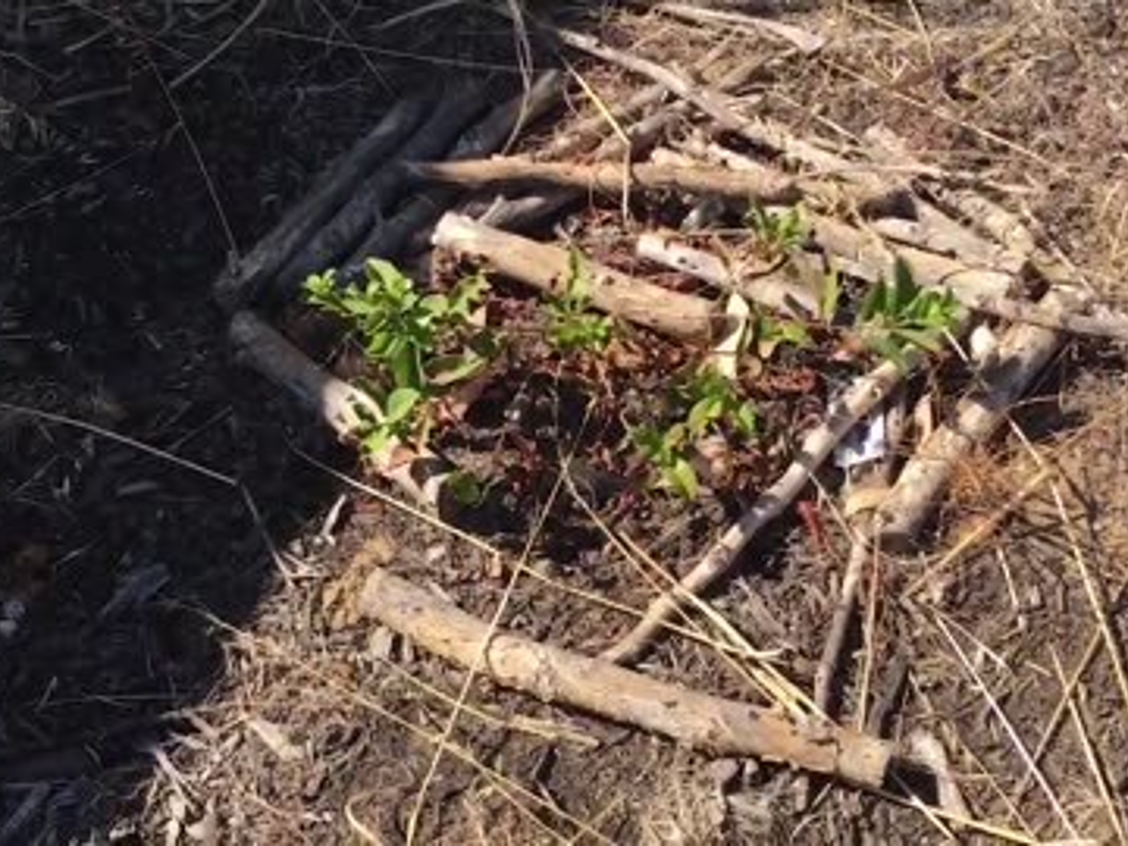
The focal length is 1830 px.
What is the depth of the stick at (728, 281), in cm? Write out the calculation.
Edge pixels: (636, 242), (820, 311)
Actual size: about 35.7 cm
Size in pixels = sqrt((820 - 636)^2 + (311 - 242)^2) = 197 px
Distance = focal length * actual size / size in pixels = 1830 * 35.7 / 197 = 331.6 cm
